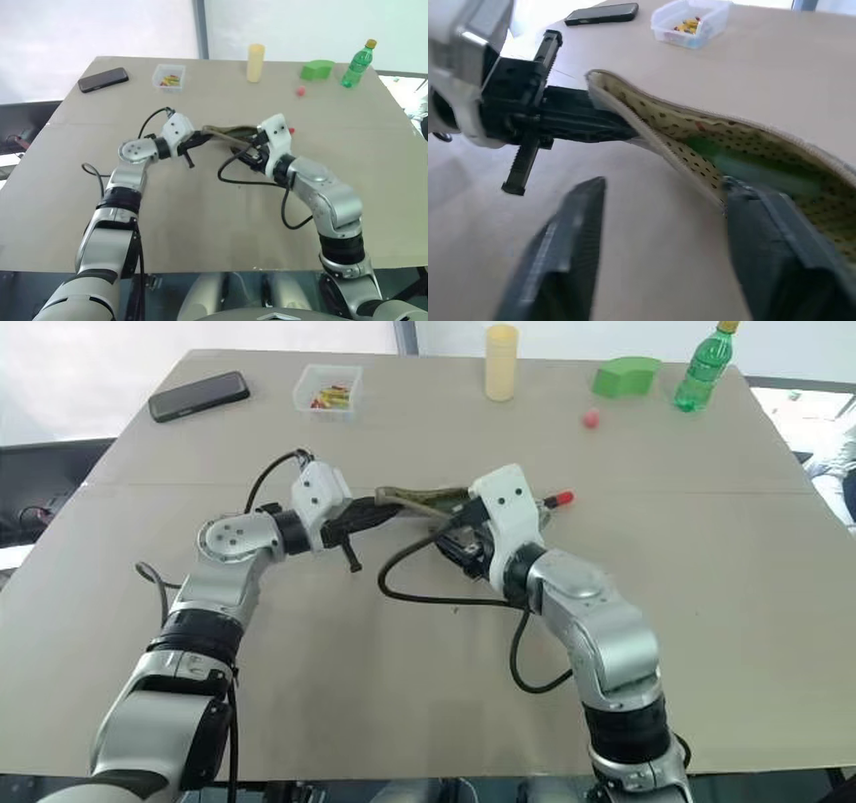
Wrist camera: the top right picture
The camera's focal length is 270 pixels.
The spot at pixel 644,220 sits 21.4 cm from the camera.
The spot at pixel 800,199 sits 16.4 cm from the camera.
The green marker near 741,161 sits 17.0 cm from the camera.
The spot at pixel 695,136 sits 17.1 cm from the camera.
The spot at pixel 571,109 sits 17.7 cm from the camera.
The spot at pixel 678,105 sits 15.7 cm from the camera.
